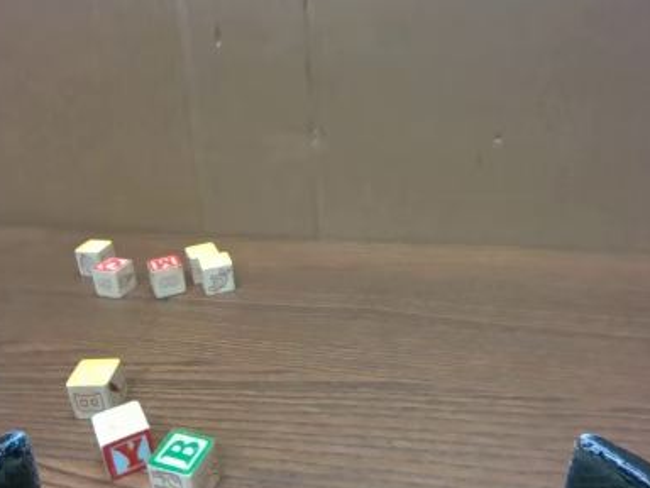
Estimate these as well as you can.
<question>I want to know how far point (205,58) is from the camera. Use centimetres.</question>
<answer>59.9</answer>
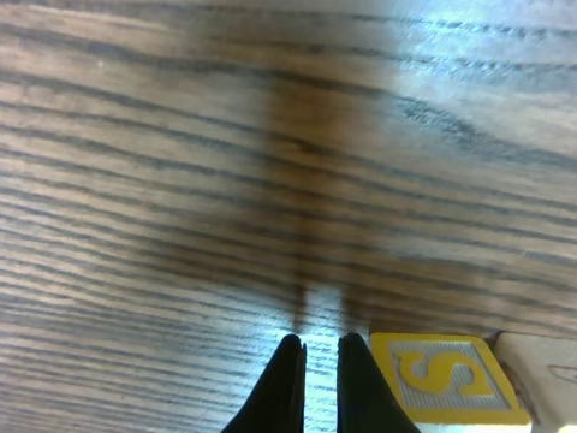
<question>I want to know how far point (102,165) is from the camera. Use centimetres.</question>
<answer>9.6</answer>
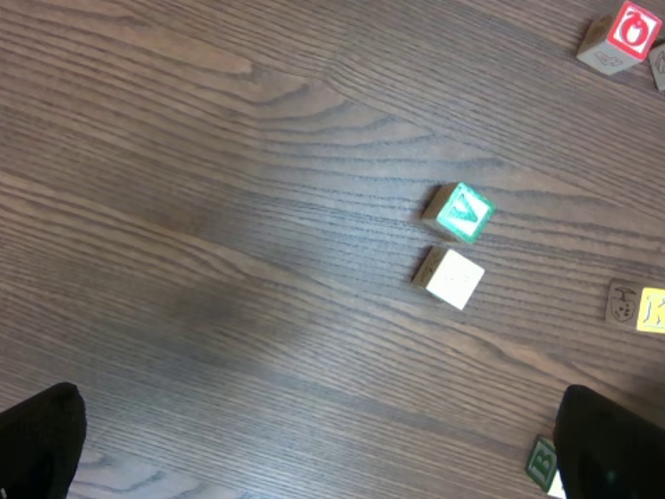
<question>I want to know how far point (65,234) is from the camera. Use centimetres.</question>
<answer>28.6</answer>
